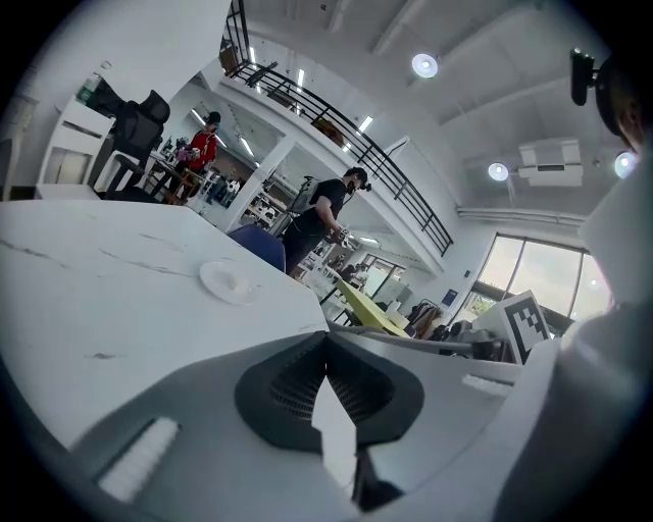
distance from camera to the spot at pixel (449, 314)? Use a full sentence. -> The spot at pixel (449, 314) lies at roughly 312 cm from the camera.
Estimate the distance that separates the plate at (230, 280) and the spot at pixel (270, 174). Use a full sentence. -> Taking depth into account, the plate at (230, 280) and the spot at pixel (270, 174) are 290 cm apart.
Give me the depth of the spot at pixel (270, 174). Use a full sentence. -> The distance between the lens and the spot at pixel (270, 174) is 261 cm.
